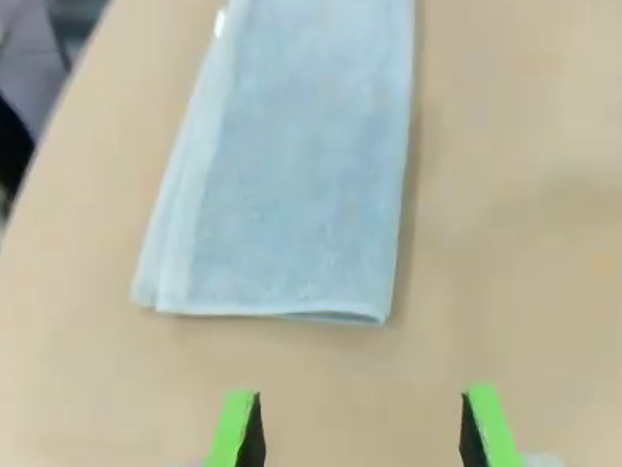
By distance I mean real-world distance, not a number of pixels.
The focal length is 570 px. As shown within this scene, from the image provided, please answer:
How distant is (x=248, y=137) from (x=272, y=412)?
0.210 metres

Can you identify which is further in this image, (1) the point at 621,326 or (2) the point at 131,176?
(2) the point at 131,176

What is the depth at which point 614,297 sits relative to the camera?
35.7 cm

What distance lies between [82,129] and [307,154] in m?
0.203

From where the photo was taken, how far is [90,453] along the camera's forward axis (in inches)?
13.46

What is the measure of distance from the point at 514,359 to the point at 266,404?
162 millimetres

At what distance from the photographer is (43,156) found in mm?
459

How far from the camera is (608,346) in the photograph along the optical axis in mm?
342

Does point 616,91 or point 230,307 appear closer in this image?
point 230,307

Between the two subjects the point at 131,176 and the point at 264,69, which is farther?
the point at 264,69

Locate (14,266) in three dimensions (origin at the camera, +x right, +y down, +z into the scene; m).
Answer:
(-0.236, 0.023, 0.412)

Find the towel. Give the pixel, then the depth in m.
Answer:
(294, 143), 0.433 m

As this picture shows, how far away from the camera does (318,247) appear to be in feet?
1.288

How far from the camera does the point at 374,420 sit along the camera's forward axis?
1.108ft

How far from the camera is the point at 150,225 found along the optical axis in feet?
1.361

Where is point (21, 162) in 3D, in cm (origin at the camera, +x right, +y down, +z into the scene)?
(-71.4, -17.9, 127.5)

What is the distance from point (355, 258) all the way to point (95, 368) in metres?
0.196

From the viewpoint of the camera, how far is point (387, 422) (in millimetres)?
336
